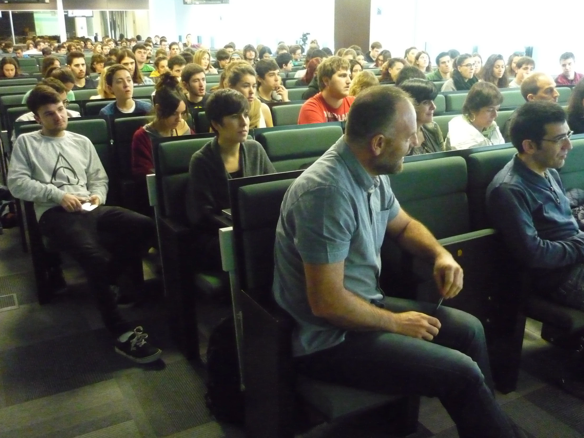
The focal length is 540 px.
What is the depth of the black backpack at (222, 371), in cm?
190.5
